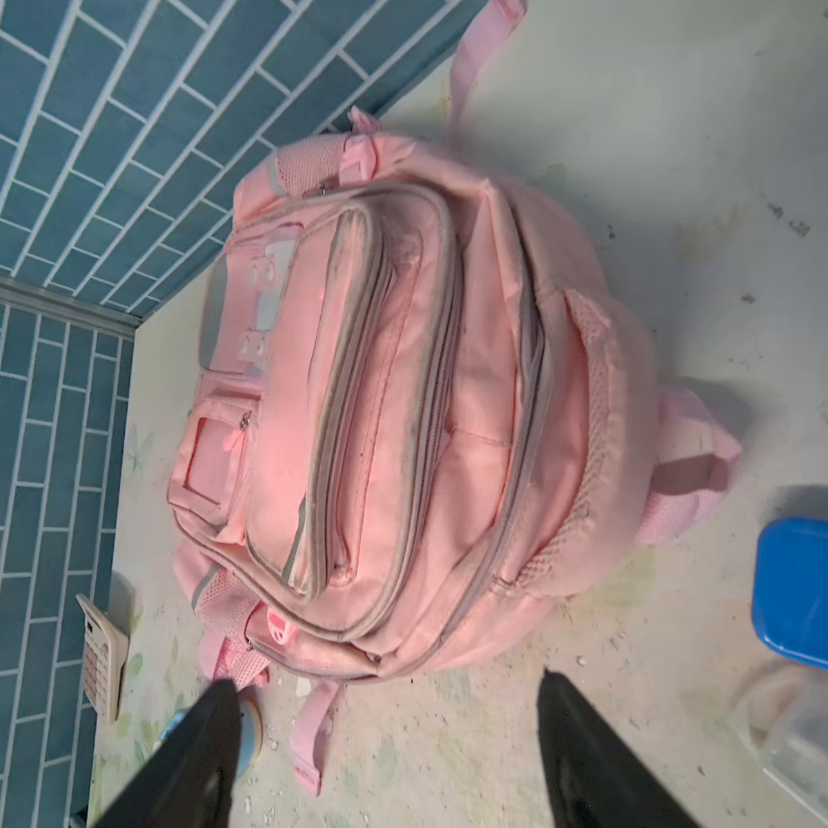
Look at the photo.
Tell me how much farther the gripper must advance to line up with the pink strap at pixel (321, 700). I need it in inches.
7.0 inches
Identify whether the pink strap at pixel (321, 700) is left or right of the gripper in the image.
left
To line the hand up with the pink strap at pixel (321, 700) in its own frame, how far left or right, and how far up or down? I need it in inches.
left by 1.7 inches, down by 10.0 inches
